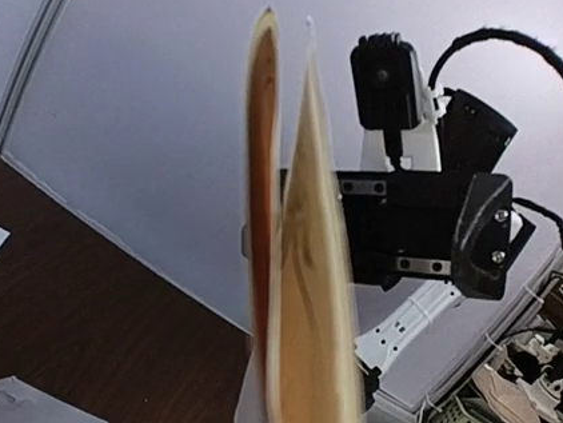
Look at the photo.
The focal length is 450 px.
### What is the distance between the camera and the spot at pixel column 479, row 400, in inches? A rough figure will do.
28 inches or so.

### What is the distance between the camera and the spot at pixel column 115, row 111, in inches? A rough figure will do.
30 inches or so.

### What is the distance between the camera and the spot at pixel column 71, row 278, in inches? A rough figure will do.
24 inches or so.

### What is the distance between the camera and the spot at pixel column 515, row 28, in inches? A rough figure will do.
24 inches or so.

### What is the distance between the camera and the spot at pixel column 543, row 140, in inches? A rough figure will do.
26 inches or so.

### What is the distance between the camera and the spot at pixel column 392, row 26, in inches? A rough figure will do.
26 inches or so.

